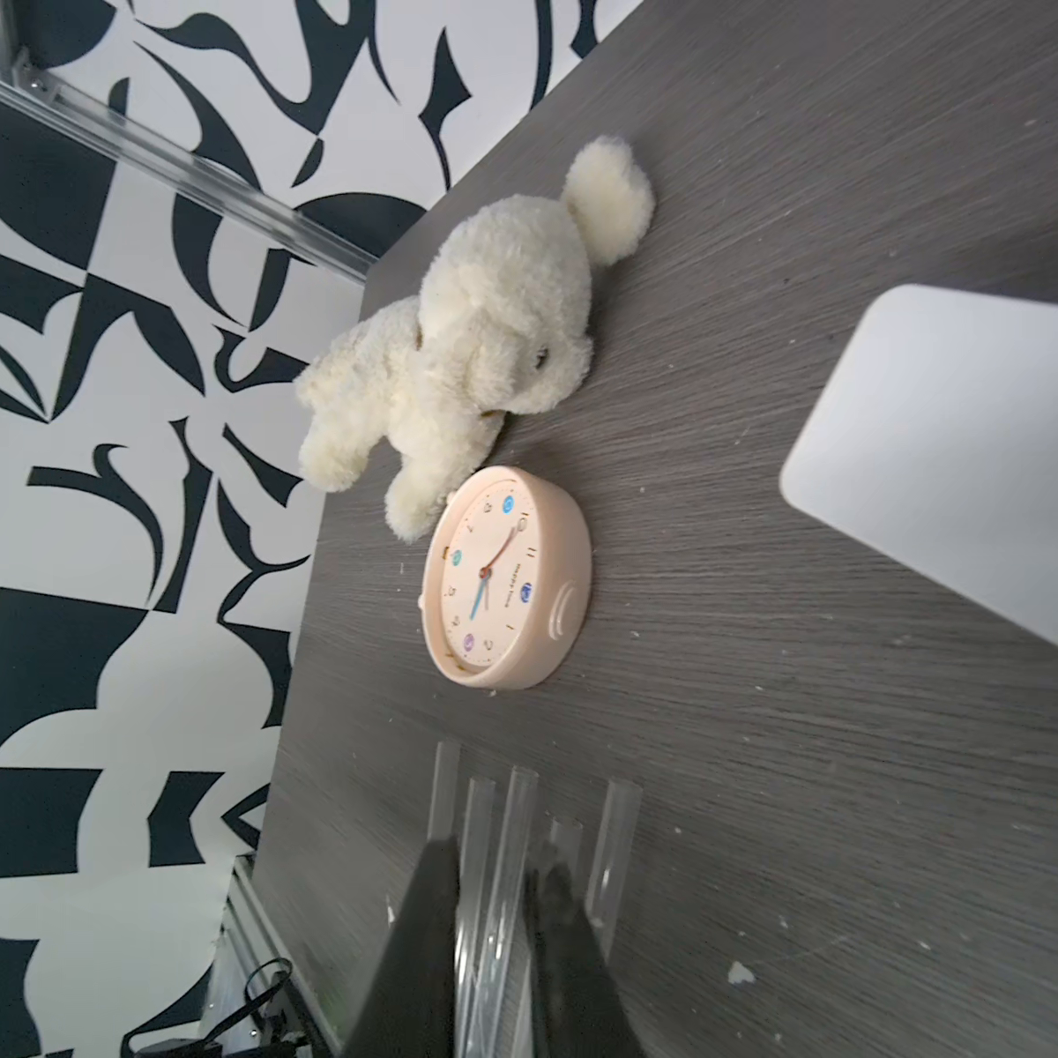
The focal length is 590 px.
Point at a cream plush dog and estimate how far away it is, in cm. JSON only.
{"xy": [477, 350], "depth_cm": 30.7}
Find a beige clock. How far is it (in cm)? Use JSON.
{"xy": [506, 582], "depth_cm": 33.3}
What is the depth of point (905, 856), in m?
0.192
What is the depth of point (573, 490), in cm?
35.4
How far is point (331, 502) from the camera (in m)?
0.703
